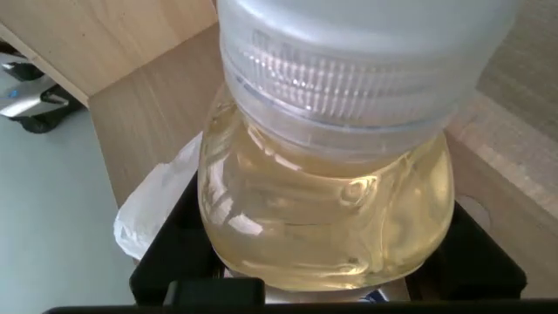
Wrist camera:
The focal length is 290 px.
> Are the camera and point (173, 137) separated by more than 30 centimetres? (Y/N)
Y
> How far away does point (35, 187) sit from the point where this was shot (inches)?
About 59.3 inches
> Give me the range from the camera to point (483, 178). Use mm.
About 365 millimetres
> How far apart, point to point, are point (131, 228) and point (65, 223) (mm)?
About 1394 millimetres
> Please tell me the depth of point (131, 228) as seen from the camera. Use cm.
About 30.7 centimetres
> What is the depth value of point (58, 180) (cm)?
About 150.4 centimetres
